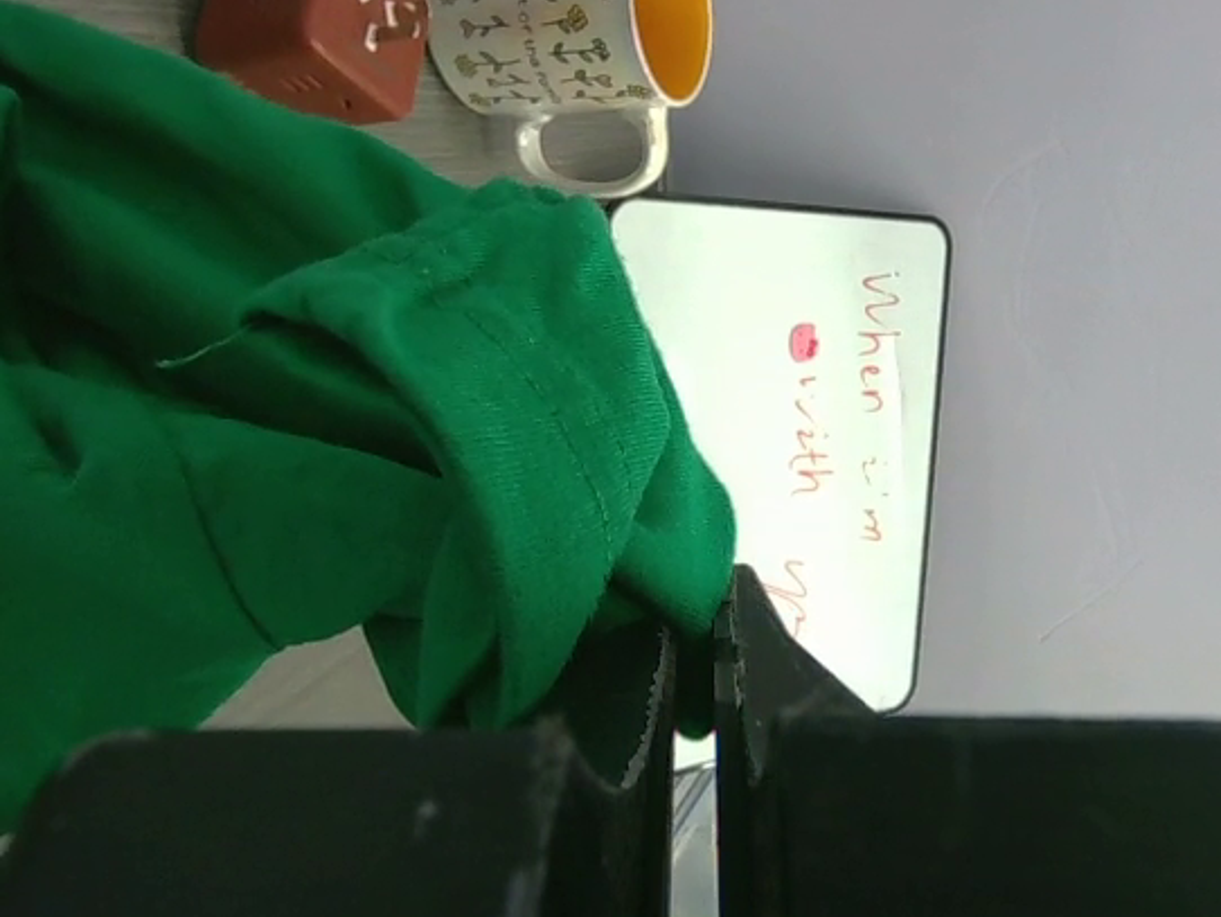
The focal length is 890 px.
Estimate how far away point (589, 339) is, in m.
0.122
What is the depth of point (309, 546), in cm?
13.0
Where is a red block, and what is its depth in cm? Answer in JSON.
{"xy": [312, 19], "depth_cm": 30.0}
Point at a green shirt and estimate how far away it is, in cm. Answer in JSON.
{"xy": [327, 388], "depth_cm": 12.0}
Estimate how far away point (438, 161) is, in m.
0.447
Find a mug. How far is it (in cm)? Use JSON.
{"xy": [568, 16], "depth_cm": 39.0}
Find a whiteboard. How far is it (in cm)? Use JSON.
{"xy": [798, 321], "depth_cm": 63.5}
